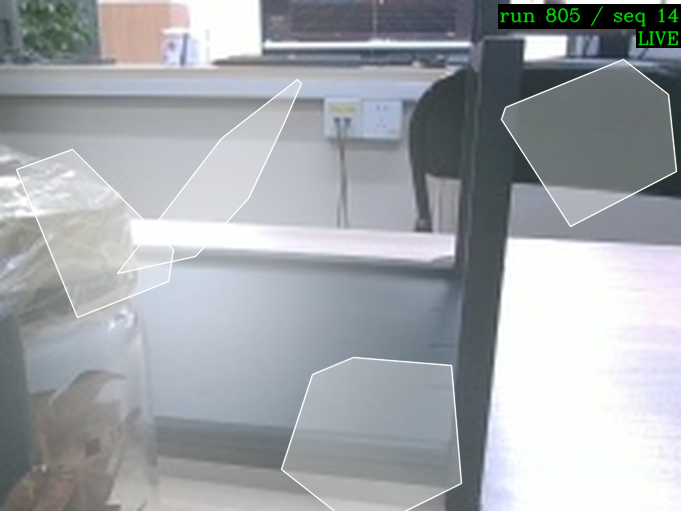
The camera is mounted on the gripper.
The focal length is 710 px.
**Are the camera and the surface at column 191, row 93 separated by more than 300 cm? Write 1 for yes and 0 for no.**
0

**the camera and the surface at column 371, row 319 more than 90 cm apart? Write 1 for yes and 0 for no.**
0

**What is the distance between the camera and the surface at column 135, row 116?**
Looks like 183 cm.

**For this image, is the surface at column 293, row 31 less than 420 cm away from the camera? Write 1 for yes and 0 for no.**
1

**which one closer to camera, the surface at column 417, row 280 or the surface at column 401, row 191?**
The surface at column 417, row 280 is closer.

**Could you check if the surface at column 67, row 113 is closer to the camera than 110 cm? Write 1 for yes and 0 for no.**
0

